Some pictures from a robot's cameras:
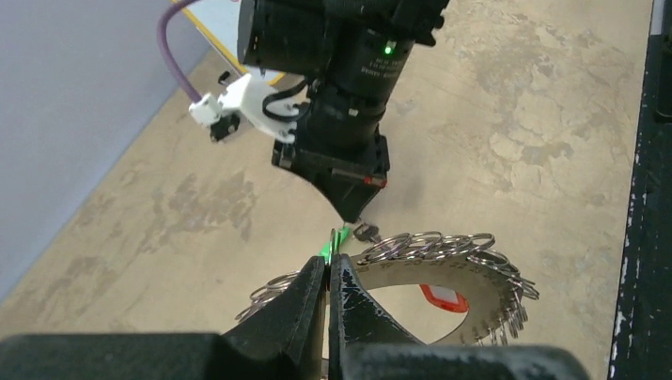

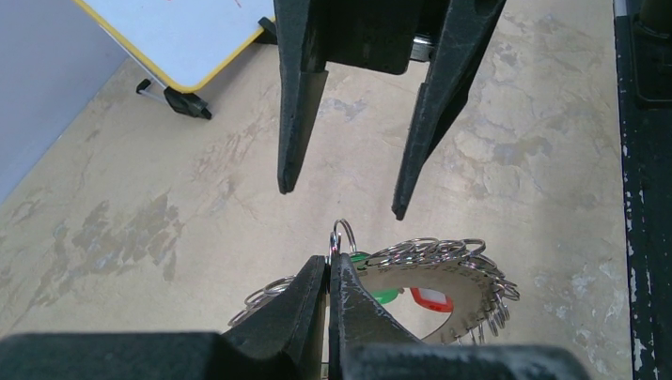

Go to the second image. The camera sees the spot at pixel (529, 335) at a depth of 25.6 cm.
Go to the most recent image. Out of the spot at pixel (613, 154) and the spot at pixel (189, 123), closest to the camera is the spot at pixel (613, 154).
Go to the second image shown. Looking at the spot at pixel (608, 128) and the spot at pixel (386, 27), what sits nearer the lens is the spot at pixel (386, 27).
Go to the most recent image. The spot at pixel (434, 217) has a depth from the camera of 32.9 cm.
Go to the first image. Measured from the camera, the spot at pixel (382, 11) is 24.5 cm away.
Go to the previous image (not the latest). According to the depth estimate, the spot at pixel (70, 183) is 65.6 cm from the camera.
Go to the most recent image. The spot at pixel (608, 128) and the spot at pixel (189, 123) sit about 45.5 cm from each other.
